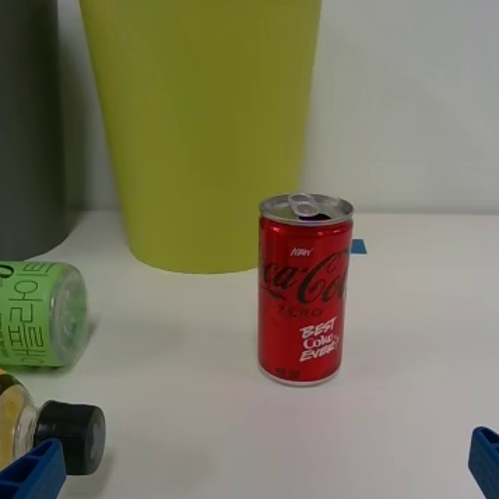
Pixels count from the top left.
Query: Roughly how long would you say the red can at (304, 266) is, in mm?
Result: Around 111 millimeters long.
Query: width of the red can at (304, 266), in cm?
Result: Around 4.8 centimeters across.
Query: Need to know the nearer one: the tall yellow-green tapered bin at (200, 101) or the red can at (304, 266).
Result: The red can is closer.
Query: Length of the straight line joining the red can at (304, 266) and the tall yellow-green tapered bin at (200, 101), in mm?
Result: roughly 180 millimeters
